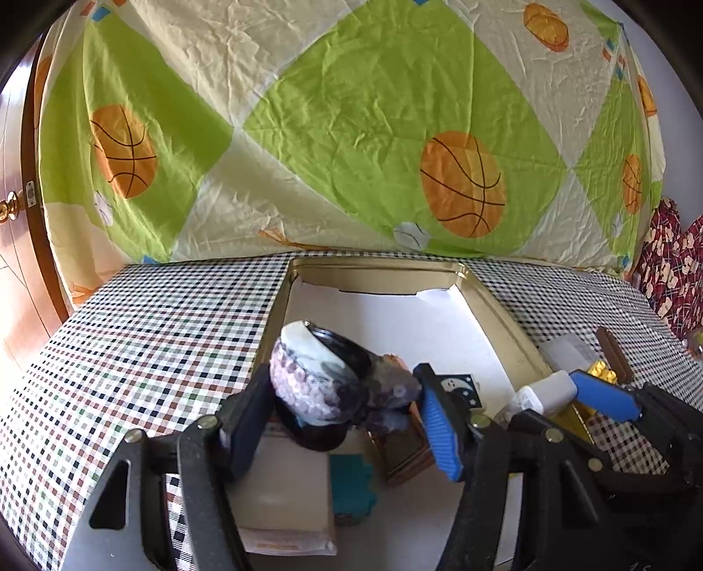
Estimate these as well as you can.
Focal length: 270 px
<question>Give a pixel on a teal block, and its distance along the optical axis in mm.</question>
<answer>(x=351, y=482), 103 mm</answer>
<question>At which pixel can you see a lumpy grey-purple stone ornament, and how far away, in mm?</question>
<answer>(x=317, y=373), 87 mm</answer>
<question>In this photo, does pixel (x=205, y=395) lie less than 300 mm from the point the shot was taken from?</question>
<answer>Yes</answer>
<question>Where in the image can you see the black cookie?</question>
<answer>The camera can't see the black cookie from here.</answer>
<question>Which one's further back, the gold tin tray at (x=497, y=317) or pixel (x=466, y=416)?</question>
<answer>The gold tin tray at (x=497, y=317)</answer>
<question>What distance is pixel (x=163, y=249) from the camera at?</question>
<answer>340 mm</answer>
